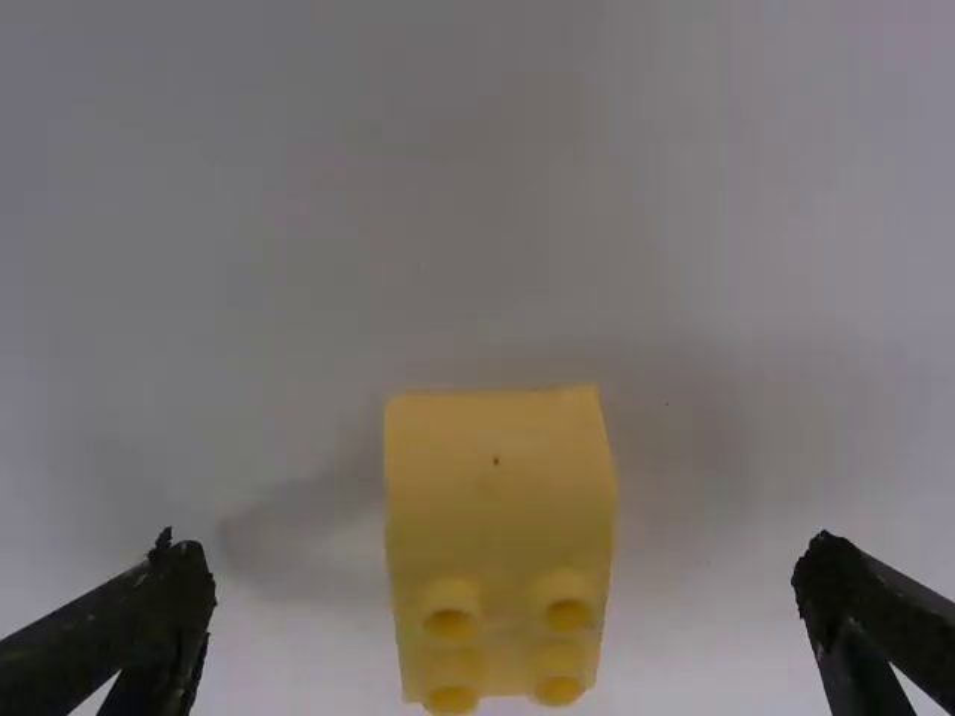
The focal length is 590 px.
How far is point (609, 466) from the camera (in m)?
0.079
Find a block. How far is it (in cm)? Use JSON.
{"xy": [502, 484], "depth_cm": 7.7}
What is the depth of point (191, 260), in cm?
7.8
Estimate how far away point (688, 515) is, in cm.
10.8
